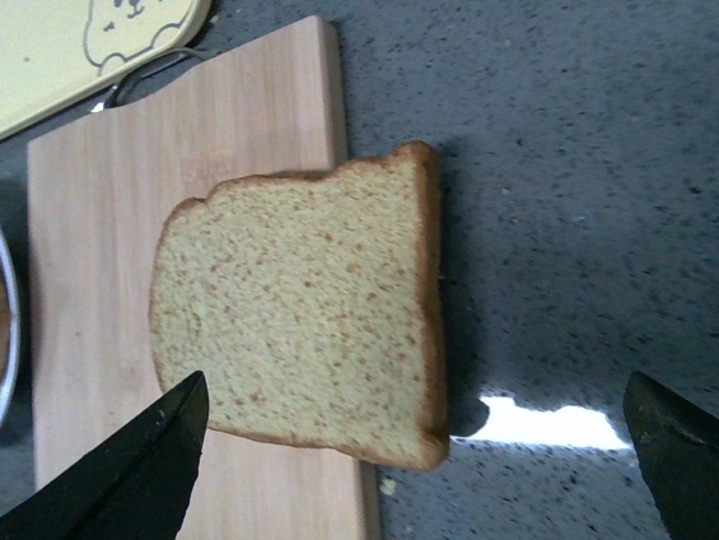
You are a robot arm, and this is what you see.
Is point (531, 158) nearer the camera than point (356, 23), or is it the reverse?
Answer:
point (531, 158)
How far back from the lens is point (373, 87)? In centimetres, please.
Answer:
22.3 cm
Find the distance between point (453, 473) and the camera. In centimetres, please.
Answer:
19.7 cm
Depth estimate for point (292, 522), please. In centimetres, please.
Answer:
21.7 cm
Camera-to-point (617, 315) range? In centimetres, please.
Answer:
17.0 cm
Estimate depth: point (421, 112). In centimetres, please.
Answer:
21.1 cm
I want to know how far point (356, 23) is from point (617, 315). In centimetres, please.
Answer:
16.6 cm
